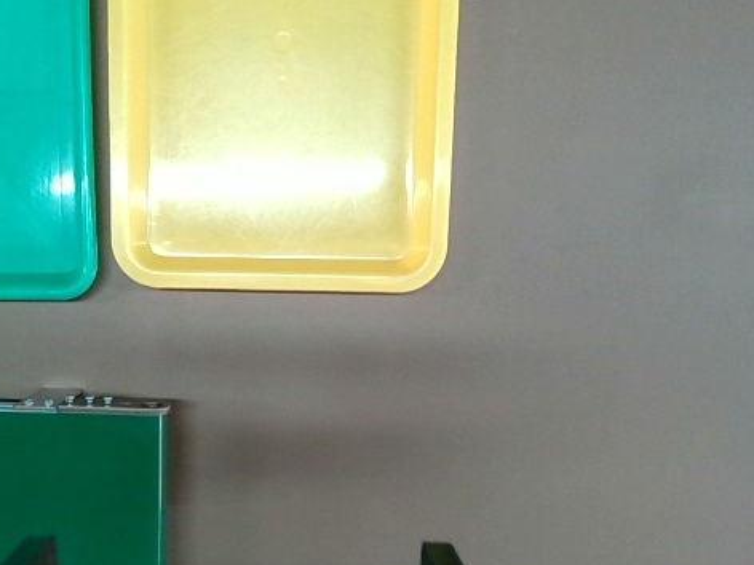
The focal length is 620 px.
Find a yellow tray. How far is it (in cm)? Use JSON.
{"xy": [283, 74], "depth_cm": 49.4}
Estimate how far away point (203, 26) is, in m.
0.488
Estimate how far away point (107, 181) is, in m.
0.503
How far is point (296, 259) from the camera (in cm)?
51.2
